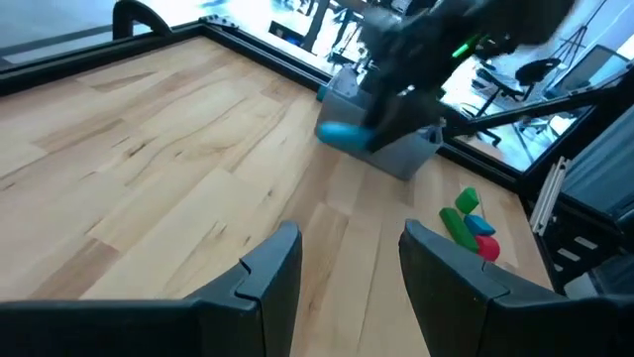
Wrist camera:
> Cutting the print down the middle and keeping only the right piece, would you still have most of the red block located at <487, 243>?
yes
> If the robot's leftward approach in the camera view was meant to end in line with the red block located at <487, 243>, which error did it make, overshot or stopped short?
overshot
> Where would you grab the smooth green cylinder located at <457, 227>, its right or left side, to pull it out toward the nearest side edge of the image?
right
